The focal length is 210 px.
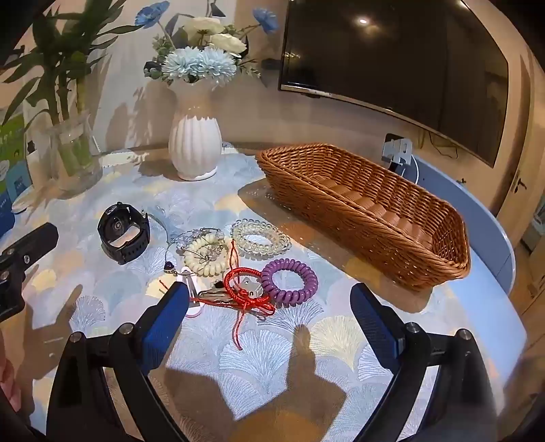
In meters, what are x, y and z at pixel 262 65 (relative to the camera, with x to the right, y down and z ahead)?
(-0.018, -0.320, 0.327)

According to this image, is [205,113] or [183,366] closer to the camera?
[183,366]

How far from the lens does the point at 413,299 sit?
0.586 ft

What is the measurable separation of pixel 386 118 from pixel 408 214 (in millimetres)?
326

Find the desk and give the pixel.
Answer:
(477, 326)

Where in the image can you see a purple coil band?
(290, 280)

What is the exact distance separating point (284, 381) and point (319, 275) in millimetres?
109

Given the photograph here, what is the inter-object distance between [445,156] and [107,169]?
3.392ft

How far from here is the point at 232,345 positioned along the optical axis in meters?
0.14

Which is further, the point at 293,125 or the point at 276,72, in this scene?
the point at 293,125

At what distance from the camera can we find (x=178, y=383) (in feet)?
0.34

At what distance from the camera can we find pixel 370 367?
124mm

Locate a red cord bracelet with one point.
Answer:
(242, 293)

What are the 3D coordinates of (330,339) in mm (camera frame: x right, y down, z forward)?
(47, 92, 146)

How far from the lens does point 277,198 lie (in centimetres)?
29.0

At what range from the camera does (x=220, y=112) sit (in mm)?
390

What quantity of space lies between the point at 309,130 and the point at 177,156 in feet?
1.00

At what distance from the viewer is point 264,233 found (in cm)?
24.4

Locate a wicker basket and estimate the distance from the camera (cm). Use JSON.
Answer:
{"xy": [374, 217], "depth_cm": 17.7}

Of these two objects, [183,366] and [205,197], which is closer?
[183,366]

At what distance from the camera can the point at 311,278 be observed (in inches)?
7.34

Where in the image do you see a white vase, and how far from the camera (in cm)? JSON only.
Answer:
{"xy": [195, 149], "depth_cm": 29.5}
